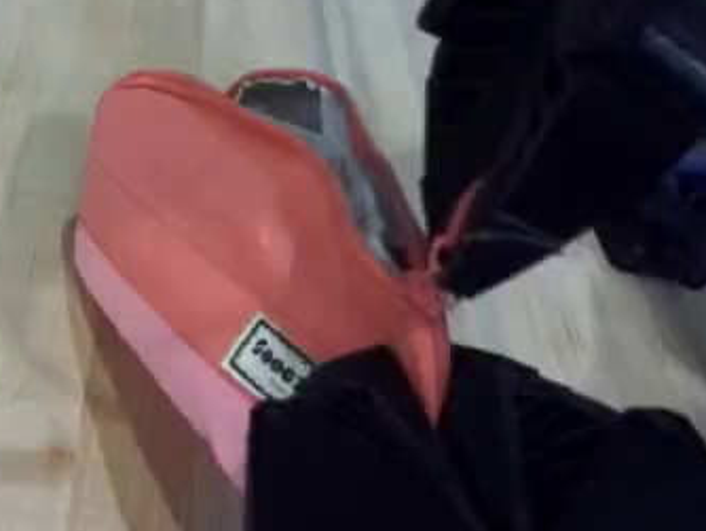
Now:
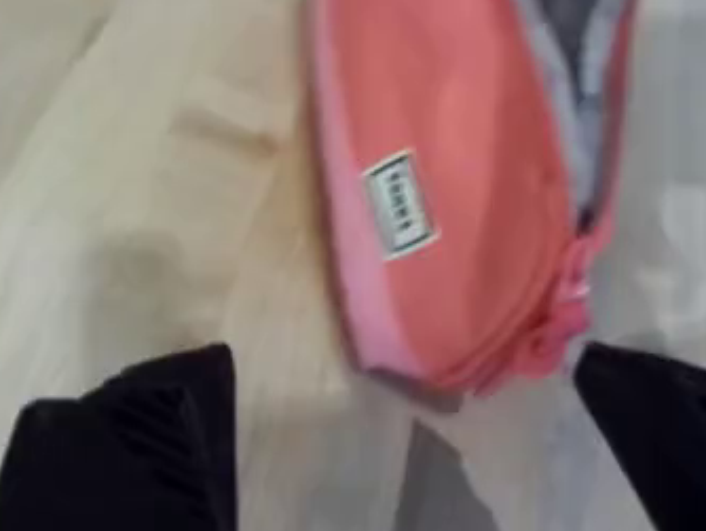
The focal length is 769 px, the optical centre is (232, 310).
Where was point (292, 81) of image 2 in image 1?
[71, 368]
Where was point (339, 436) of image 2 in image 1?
out of view
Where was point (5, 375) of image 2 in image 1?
out of view
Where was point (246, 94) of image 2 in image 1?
[24, 404]
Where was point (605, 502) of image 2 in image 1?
out of view
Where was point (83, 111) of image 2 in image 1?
out of view
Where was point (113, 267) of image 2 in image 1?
out of view
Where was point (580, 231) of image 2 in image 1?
moved
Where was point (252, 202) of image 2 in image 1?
out of view
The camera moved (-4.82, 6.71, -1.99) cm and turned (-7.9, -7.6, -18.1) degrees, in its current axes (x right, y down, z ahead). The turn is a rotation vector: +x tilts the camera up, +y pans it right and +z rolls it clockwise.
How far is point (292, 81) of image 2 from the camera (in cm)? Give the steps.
Match in image 1: (71, 368)
Lens distortion: small
With the camera's turn undone = (71, 368) rotated by (7.9, 7.6, 18.1) degrees = (180, 227)
Shift in y = 227 - 81 = 146 px
Pixels from centre = 227 - 310 = -83 px
Depth = (focal length * move down - pixels from centre * move ahead) / shift = (769 * 6.71 - (-83) * (-1.99)) / 146 = (5159.99 - 165.17) / 146 = 4994.82 / 146 = 34.2 cm
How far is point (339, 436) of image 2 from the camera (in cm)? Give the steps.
Match in image 1: out of view, so can't triangulate
Depth by eye: about 27.6 cm
